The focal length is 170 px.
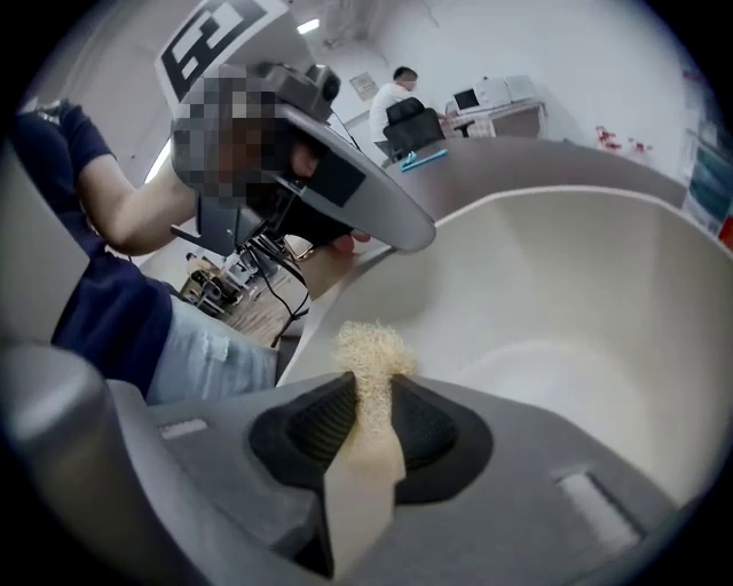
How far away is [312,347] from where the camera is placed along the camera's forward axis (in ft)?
0.375

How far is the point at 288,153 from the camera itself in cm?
6.6

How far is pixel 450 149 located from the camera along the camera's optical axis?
0.514 meters

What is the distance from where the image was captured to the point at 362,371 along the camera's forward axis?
10.9 centimetres

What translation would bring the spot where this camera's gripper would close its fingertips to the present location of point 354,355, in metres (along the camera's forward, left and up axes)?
(0.007, 0.003, 0.008)

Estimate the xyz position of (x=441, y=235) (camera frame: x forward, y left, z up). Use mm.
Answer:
(109, -49, 36)

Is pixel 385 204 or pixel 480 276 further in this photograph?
pixel 480 276

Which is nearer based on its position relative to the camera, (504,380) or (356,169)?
(356,169)

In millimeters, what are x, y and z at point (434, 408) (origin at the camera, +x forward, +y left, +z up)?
(63, -28, -51)

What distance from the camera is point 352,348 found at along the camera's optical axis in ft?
0.380

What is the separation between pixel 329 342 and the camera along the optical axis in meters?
0.120

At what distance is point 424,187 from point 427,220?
378mm

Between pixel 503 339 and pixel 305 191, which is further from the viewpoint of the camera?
pixel 503 339

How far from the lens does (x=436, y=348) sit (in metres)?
0.135

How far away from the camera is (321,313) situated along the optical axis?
4.86 inches

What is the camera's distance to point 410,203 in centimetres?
8.7

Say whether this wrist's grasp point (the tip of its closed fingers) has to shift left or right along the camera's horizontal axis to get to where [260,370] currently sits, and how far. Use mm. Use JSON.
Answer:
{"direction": "left", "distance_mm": 150}

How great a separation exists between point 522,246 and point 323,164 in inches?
5.37

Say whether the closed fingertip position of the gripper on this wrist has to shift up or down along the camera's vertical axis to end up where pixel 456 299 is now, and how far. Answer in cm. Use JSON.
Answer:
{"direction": "up", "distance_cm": 4.5}

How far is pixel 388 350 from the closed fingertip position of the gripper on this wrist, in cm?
2.5

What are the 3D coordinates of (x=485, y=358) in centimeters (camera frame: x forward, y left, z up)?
(12.2, -9.6, -5.8)

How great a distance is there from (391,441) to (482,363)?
9.3cm

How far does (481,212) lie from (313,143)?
0.107 meters

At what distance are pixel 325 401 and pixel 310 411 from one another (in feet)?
0.039
